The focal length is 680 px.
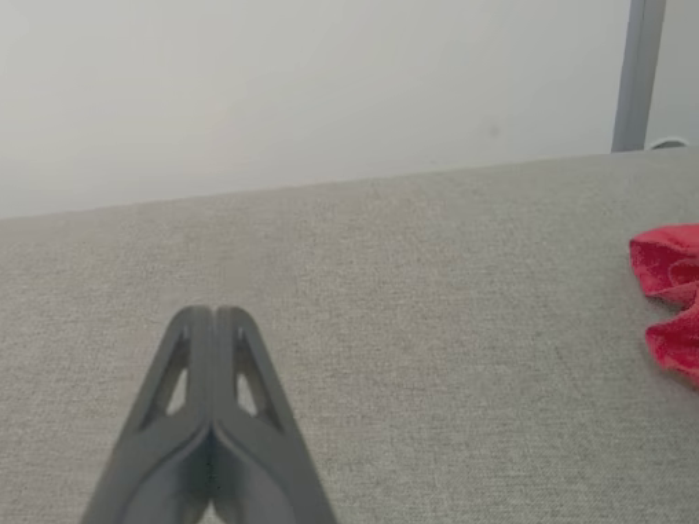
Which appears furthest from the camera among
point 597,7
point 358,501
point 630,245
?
point 597,7

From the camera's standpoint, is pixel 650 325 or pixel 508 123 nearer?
pixel 650 325

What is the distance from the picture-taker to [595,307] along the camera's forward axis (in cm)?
31.6

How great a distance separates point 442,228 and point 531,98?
0.28m

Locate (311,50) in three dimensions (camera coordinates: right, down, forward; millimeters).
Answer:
(-32, -177, 570)

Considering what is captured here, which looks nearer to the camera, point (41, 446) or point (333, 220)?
point (41, 446)

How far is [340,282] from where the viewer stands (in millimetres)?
341

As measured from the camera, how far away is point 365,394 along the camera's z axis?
27.4 cm

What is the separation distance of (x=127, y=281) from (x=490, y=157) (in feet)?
1.25

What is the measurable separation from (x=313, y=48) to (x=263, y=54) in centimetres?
4.1

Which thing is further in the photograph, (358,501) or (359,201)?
(359,201)

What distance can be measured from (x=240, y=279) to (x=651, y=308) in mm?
183

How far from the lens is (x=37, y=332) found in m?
0.32

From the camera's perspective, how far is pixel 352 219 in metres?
0.40

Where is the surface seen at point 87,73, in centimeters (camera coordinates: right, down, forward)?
(-22.4, -16.4, 55.3)

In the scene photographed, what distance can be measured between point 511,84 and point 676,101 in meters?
0.18

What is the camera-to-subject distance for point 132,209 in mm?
448

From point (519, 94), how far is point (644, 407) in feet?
1.30

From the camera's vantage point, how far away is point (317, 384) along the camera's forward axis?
27.9cm

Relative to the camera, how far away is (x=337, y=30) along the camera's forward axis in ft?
1.85

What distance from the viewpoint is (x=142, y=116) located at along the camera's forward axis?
57.8cm

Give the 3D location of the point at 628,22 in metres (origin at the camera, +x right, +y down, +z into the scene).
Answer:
(0.218, -0.192, 0.594)

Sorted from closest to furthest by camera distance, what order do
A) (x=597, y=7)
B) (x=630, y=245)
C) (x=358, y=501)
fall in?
(x=358, y=501) → (x=630, y=245) → (x=597, y=7)
